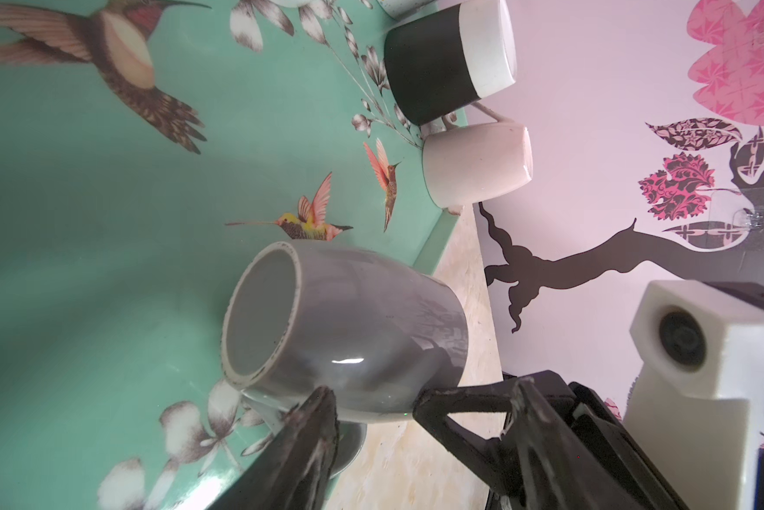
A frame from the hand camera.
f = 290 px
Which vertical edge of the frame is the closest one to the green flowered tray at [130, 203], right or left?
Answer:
left
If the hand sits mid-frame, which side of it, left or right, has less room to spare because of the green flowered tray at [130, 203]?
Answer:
left
